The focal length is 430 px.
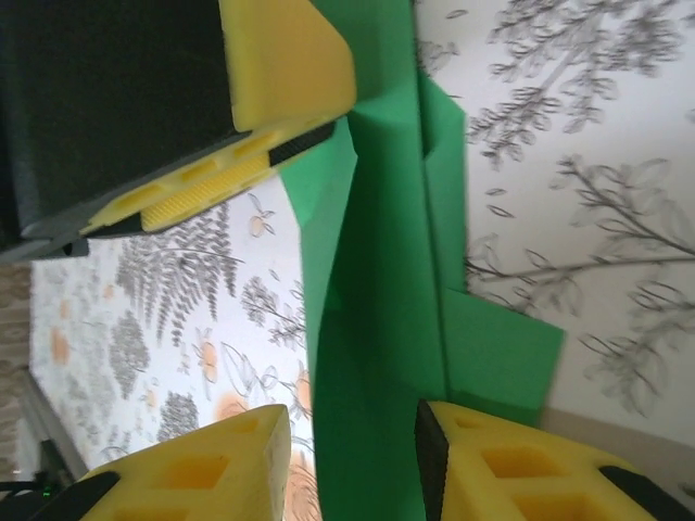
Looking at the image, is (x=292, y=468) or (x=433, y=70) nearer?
(x=433, y=70)

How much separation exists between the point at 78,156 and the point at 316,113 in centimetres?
4.2

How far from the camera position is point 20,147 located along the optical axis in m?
0.061

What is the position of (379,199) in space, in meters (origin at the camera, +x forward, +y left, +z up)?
(0.113, -0.008, 0.016)

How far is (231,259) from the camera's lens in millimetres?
174

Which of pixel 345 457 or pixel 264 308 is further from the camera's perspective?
pixel 264 308

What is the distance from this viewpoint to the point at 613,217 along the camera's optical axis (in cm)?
7.7

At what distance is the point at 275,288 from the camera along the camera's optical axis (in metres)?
0.153

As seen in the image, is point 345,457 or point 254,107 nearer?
point 254,107

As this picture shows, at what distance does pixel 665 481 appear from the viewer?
7.2 cm

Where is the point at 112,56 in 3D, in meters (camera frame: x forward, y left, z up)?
(0.063, 0.036, 0.031)

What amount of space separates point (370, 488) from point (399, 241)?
6.4cm

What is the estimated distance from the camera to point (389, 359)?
0.358 feet

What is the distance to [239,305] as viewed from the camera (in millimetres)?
170

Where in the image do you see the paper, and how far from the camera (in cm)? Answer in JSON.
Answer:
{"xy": [380, 305], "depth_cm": 11.1}

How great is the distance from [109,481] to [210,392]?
5.28 inches

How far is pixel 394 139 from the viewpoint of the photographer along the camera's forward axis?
0.358 ft

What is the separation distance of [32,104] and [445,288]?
85mm
